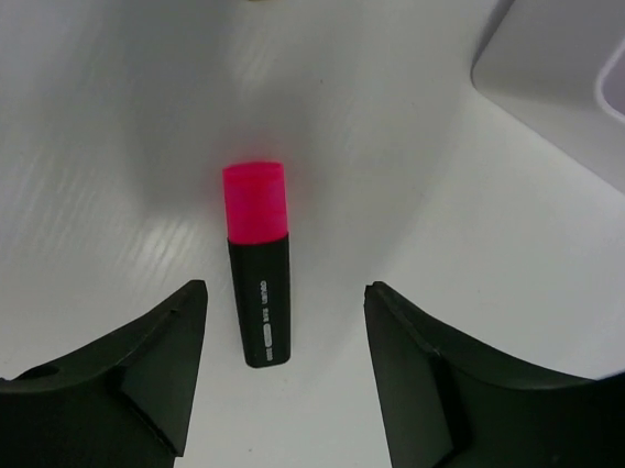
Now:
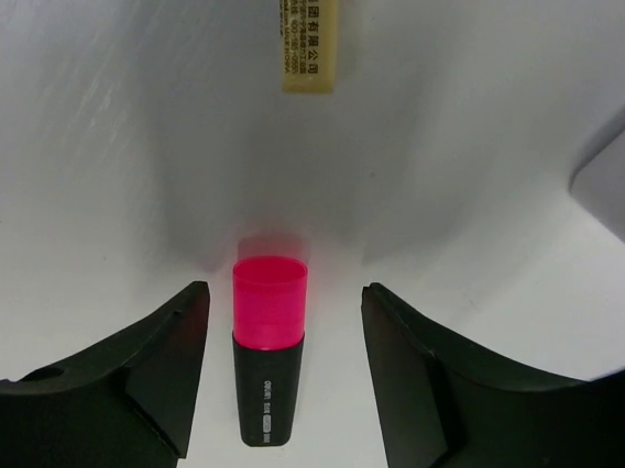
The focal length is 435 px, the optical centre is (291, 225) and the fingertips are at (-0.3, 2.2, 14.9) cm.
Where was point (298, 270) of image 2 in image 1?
[275, 166]
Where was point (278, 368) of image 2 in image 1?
[271, 264]
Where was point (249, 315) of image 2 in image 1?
[239, 211]
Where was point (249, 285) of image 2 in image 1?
[237, 177]
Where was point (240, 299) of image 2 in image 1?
[230, 195]
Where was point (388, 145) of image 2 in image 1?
[330, 54]
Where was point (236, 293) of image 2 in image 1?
[226, 190]
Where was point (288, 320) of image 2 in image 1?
[274, 211]
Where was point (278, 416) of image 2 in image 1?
[277, 324]
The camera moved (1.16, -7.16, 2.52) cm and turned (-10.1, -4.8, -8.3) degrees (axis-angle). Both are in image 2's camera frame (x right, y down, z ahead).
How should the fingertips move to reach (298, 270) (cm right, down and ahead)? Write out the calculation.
Same point in image 1: (275, 166)
Lens distortion: small
With the camera's turn undone = (275, 166) rotated by (10.1, 4.8, 8.3) degrees = (326, 86)
Shift in y = 86 - 270 = -184 px
Pixels from centre = 86 - 225 = -139 px
Depth = (focal length * move down - pixels from centre * move ahead) / shift = (435 * (-7.16) - (-139) * 2.52) / (-184) = (-3114.6 - (-350.28)) / (-184) = -2764.32 / (-184) = 15.0 cm
Right of the camera = (x - centre x) * depth / focal length = (298 - 291) * 15.0 / 435 = 0.2 cm
Down from the camera = (y - centre y) * depth / focal length = (270 - 225) * 15.0 / 435 = 1.6 cm
Offset = (right, down, depth) - fingertips = (0.2, 1.6, 15.0) - (-0.3, 2.2, 14.9) = (0.5, -0.6, 0.1) cm
Between the fingers? maybe
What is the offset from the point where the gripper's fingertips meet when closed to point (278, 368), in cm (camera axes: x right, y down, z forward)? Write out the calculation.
Same point in image 1: (271, 264)
Lens distortion: small
With the camera's turn undone = (271, 264) rotated by (10.1, 4.8, 8.3) degrees = (308, 187)
Shift in y = 187 - 368 = -181 px
Pixels from centre = 187 - 225 = -38 px
Depth = (focal length * move down - pixels from centre * move ahead) / shift = (435 * (-7.16) - (-38) * 2.52) / (-181) = (-3114.6 - (-95.76)) / (-181) = -3018.84 / (-181) = 16.7 cm
Right of the camera = (x - centre x) * depth / focal length = (278 - 291) * 16.7 / 435 = -0.5 cm
Down from the camera = (y - centre y) * depth / focal length = (368 - 225) * 16.7 / 435 = 5.5 cm
Offset = (right, down, depth) - fingertips = (-0.5, 5.5, 16.7) - (-0.3, 2.2, 14.9) = (-0.2, 3.3, 1.8) cm
Between the fingers? no
